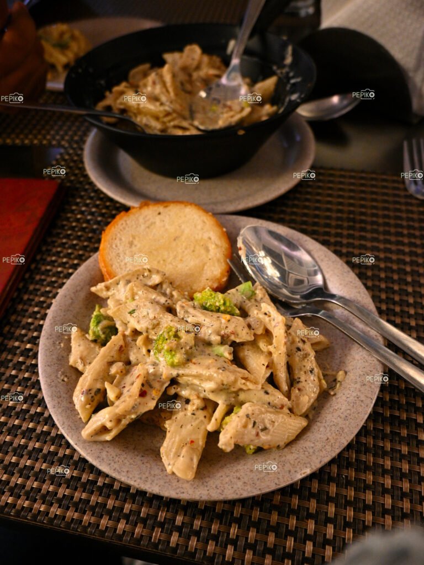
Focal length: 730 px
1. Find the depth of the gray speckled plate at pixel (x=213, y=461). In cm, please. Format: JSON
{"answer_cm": 37.3}
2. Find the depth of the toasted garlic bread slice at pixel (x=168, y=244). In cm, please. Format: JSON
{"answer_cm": 47.4}
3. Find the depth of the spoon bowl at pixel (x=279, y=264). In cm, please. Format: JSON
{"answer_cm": 45.0}
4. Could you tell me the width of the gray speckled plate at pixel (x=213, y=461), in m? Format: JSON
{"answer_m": 0.174}
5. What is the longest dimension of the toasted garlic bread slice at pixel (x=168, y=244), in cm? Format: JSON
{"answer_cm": 8.4}
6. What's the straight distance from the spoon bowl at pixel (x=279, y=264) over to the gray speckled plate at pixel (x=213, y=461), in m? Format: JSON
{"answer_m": 0.135}
